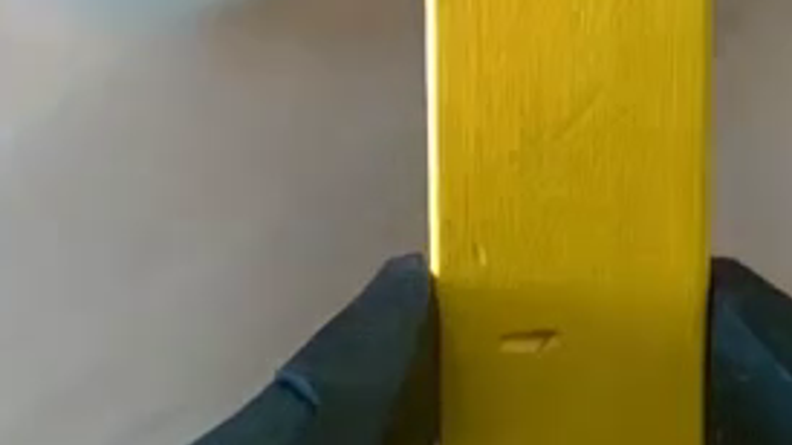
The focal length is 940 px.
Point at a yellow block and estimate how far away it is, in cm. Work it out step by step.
Location: (562, 212)
Edges: (429, 239), (709, 239)
Size in pixels = 709 − 429 = 280 px
Physical size ≈ 2.8 cm
Depth = focal length × physical size ÷ size in pixels = 940 × 2.8 ÷ 280 = 9.4 cm
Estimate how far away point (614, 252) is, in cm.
9.4
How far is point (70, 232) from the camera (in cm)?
19.2
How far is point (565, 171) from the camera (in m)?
0.09
